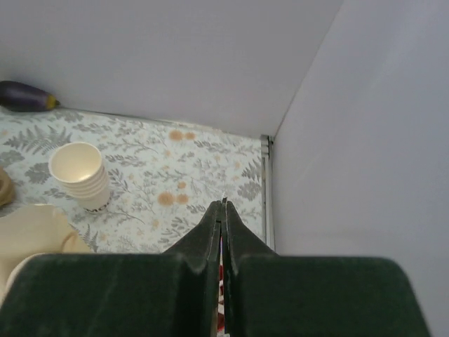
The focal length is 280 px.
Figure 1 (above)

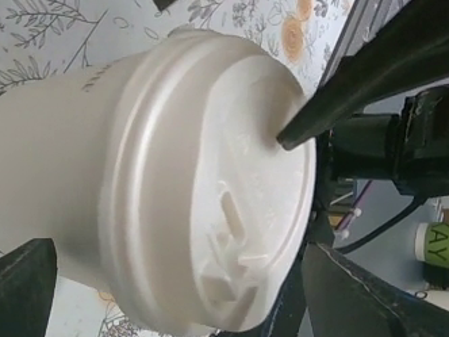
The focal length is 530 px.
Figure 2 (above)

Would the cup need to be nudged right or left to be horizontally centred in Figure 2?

right

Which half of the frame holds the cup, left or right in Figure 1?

left

